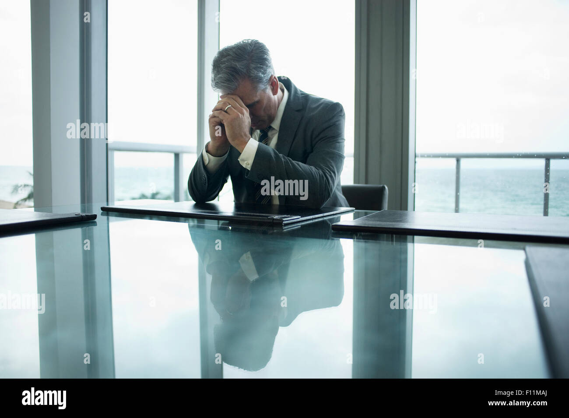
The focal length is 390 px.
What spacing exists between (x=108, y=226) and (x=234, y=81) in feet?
2.86

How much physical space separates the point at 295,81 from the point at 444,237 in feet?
9.56

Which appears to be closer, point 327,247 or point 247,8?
point 327,247

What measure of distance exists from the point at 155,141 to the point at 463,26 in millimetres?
2493

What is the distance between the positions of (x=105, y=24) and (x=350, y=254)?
2.82 metres

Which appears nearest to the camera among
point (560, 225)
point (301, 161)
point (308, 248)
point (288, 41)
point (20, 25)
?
point (308, 248)

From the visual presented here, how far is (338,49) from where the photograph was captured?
3.07m

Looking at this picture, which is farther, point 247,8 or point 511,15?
point 247,8

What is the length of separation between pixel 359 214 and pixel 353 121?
1.94 metres

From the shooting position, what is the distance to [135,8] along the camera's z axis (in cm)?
299

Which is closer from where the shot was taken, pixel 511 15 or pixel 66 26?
pixel 66 26

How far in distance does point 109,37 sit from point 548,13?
10.1 ft

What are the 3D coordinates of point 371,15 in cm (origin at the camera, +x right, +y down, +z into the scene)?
(62, -138, 282)

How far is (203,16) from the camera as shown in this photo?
3449mm

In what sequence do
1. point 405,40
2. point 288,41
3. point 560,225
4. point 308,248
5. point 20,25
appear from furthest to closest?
point 288,41, point 405,40, point 20,25, point 560,225, point 308,248

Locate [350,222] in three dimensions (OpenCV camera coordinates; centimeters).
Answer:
(14, 3, 84)

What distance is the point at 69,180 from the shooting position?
2471 mm

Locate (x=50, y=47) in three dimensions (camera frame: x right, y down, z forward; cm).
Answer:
(-136, -94, 229)

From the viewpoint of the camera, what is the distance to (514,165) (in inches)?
116

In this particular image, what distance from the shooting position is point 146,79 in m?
3.12

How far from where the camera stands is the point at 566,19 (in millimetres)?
2764

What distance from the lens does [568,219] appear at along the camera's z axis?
91 cm

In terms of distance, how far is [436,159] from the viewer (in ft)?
9.68
